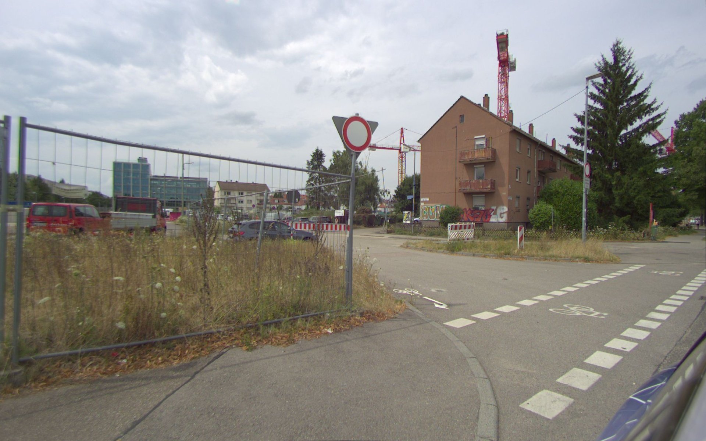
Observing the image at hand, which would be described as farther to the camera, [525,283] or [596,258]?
[596,258]

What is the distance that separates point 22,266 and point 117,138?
3.99 feet

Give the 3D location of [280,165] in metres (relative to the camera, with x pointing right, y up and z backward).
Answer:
(-0.79, 0.57, -4.26)

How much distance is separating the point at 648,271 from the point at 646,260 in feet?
9.67

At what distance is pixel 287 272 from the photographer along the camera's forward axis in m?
6.71

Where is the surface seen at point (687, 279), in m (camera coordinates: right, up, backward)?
(8.72, -1.56, -9.39)

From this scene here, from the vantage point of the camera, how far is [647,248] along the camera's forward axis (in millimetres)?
16375

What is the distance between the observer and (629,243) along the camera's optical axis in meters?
19.8

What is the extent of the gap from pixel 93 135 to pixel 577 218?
37.4 metres

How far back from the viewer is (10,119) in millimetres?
2775

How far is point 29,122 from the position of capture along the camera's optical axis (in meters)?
2.83

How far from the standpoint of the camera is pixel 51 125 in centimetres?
290

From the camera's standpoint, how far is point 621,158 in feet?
115

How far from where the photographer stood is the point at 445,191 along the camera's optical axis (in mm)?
37691

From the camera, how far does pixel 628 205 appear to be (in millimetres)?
34268

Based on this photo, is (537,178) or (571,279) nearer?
(571,279)

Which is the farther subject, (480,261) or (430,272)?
(480,261)

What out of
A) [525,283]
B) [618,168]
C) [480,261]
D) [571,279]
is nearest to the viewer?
[525,283]

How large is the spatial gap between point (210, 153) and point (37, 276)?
1.83m

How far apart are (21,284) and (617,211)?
142ft

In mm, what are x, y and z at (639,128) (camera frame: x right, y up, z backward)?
(28510, 8248, -35690)

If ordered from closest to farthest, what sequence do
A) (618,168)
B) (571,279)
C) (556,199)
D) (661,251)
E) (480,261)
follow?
(571,279) < (480,261) < (661,251) < (556,199) < (618,168)

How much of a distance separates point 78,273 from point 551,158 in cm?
4401
